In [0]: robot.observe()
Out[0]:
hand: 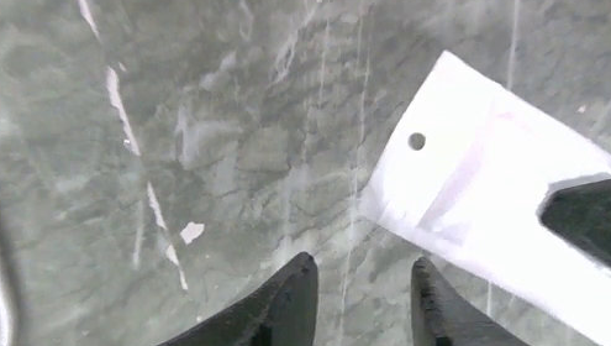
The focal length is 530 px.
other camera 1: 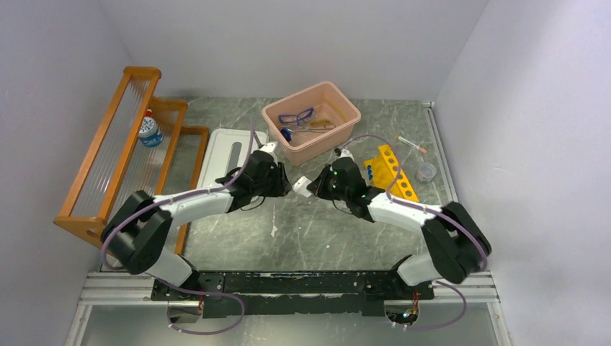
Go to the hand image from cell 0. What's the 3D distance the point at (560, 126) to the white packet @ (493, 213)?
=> Around 1.3 inches.
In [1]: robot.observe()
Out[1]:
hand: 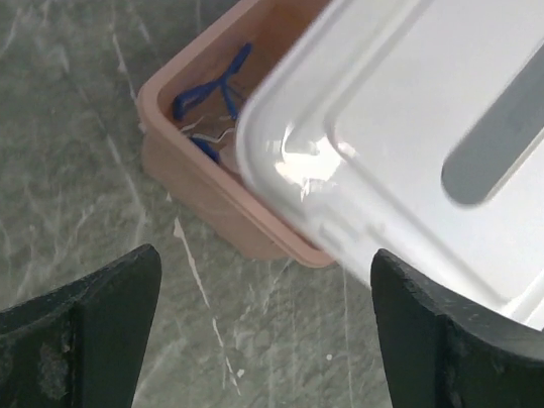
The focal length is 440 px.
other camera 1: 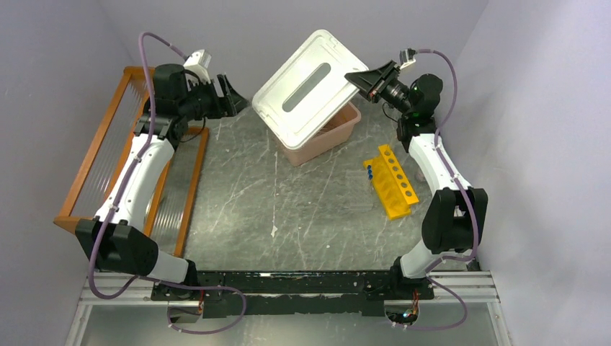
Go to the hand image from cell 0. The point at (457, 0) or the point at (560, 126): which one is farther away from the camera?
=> The point at (457, 0).
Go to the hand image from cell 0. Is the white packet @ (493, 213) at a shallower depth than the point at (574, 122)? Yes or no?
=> Yes.
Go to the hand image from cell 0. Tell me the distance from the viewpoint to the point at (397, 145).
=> Around 6.9 inches.
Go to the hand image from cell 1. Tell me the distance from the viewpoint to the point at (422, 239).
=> Around 8.7 inches.
